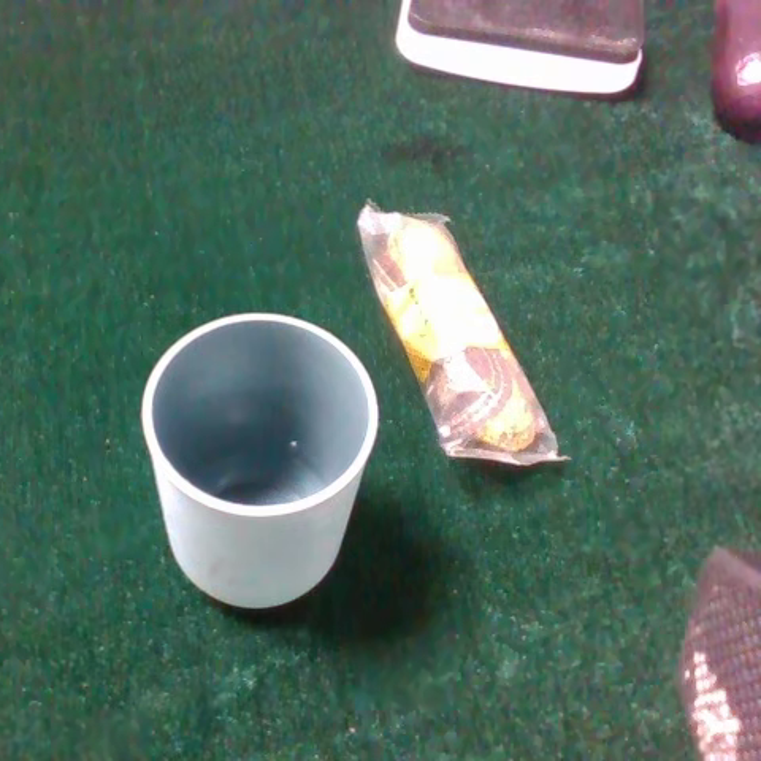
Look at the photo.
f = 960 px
Query: I want to know the distance between the gripper fingertips and the tumbler at pixel (259, 458).
Result: around 10.2 inches
